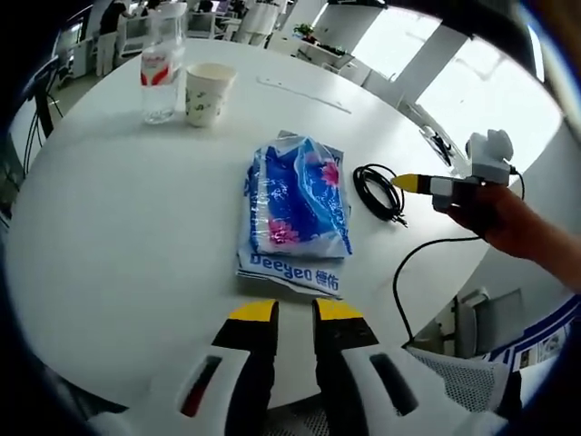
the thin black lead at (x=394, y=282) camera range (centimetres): 22.3
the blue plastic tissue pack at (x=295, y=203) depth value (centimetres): 18.8
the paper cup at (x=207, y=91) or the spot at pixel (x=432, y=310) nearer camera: paper cup at (x=207, y=91)
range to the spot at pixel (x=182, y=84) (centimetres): 26.6
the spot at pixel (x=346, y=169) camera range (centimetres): 31.1
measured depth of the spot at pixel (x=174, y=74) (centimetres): 15.0
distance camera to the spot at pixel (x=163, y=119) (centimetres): 20.0
